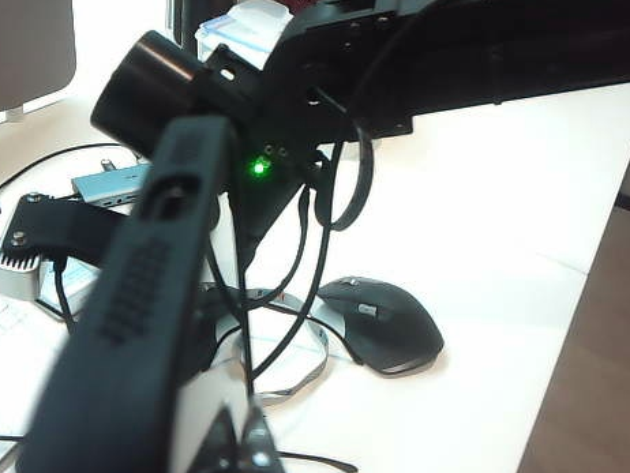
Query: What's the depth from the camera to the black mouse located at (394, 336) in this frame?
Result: 21.2 in.
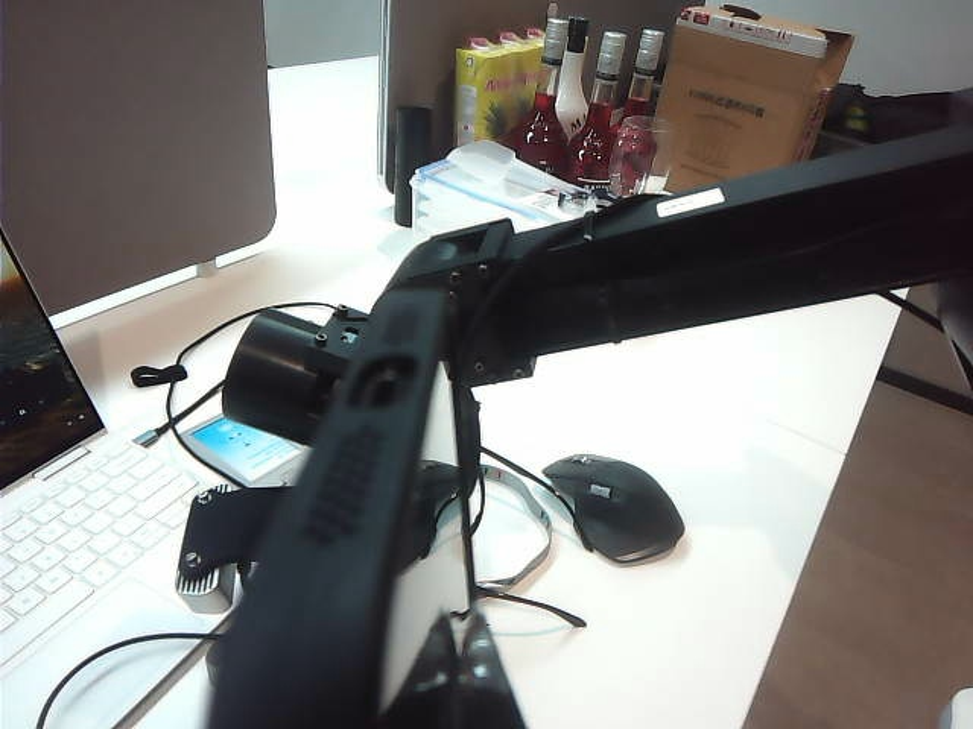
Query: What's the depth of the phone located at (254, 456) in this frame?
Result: 22.7 in.
